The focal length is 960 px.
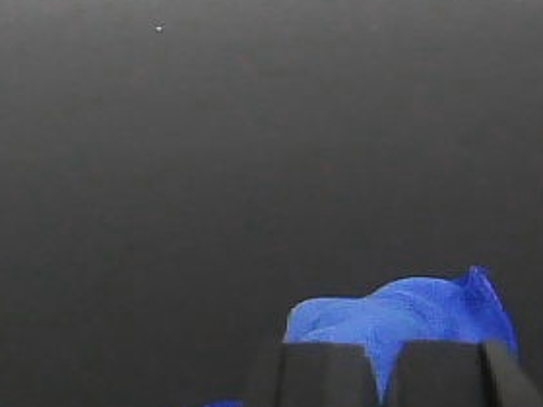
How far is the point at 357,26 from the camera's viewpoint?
707mm

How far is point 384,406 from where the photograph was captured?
10.2 cm

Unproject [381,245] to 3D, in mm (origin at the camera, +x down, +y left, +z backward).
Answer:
(20, -52, -454)

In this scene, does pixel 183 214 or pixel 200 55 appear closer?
pixel 183 214

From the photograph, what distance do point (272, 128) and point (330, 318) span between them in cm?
24.1

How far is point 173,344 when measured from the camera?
0.403 meters

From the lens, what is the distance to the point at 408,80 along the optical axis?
61.8 cm

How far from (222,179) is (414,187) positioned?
0.103 meters

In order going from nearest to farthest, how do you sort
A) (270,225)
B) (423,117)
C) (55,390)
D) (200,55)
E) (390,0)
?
(55,390)
(270,225)
(423,117)
(200,55)
(390,0)

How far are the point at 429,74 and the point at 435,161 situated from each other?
0.399 ft

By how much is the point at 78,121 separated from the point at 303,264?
212 millimetres

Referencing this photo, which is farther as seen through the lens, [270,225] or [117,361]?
[270,225]

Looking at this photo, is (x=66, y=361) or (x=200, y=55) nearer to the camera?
(x=66, y=361)

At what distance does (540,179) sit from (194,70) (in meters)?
0.259

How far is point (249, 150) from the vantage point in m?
0.546

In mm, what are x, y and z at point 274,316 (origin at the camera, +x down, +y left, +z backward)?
(48, -2, -413)

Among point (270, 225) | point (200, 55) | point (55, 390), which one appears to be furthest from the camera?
point (200, 55)

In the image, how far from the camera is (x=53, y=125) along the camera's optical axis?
59.1 centimetres

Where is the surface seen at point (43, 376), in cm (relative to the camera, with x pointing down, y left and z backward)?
(6.7, 8.8, -39.2)

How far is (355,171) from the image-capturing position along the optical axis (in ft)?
1.702

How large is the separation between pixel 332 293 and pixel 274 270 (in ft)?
0.107

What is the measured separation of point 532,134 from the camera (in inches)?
21.32

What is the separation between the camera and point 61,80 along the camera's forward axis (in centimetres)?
64.8
